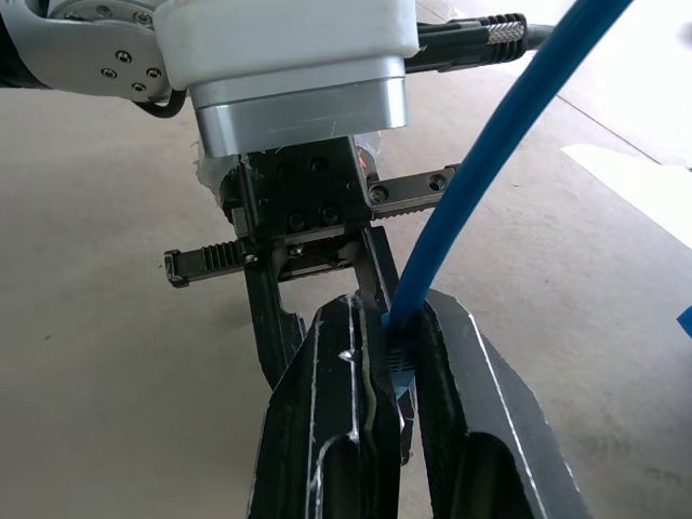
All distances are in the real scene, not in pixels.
distance from point (598, 300) to point (323, 31)? Close to 18.2 centimetres.
Point (520, 223) to point (345, 310), how far? Just about 18.3 centimetres.
does the camera sit more than 4 centimetres from point (268, 135)
Yes or no? Yes
how far point (268, 135) from point (451, 211) About 4.3 centimetres, straight-line.
Give me the range from the camera to point (451, 211). It's roughly 6.7 centimetres from the lens.
Which is further into the scene, point (520, 223) or point (345, 310)? Point (520, 223), by depth.
Give me the depth of point (216, 132). Looks like 8.7 centimetres.
